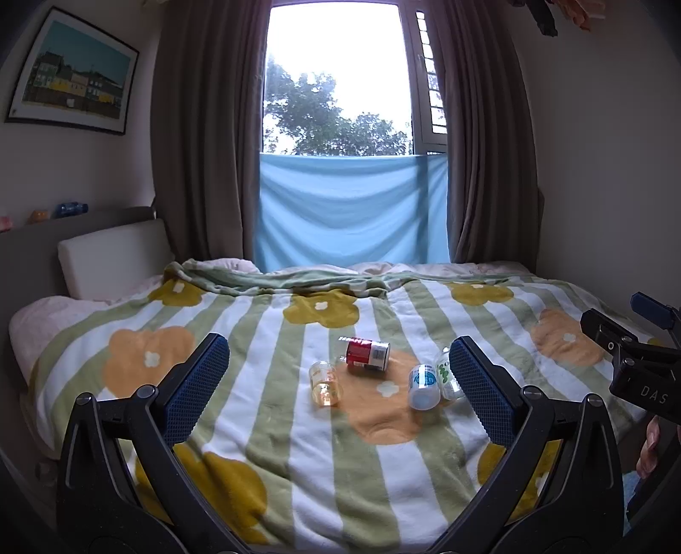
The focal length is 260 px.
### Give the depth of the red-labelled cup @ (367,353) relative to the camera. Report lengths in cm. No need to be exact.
Around 55 centimeters.

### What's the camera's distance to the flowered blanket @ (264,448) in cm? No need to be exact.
That's 33 centimeters.

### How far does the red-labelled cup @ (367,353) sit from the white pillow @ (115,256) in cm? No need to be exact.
Roughly 98 centimeters.

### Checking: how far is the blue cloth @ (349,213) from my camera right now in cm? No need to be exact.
139 centimeters.

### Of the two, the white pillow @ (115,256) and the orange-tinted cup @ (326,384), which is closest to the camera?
The orange-tinted cup, I think.

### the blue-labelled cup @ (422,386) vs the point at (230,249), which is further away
the point at (230,249)

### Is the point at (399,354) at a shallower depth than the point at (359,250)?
yep

